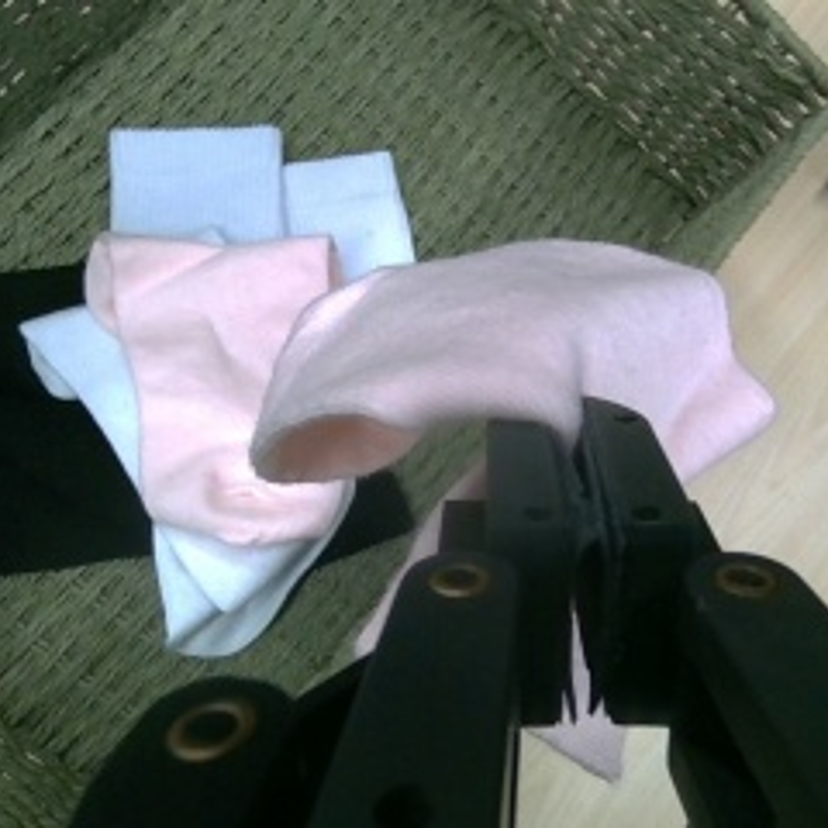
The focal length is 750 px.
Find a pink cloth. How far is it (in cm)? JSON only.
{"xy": [198, 301], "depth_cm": 27.4}
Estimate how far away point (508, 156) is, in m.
0.356
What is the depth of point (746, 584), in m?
0.073
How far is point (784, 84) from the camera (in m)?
0.278
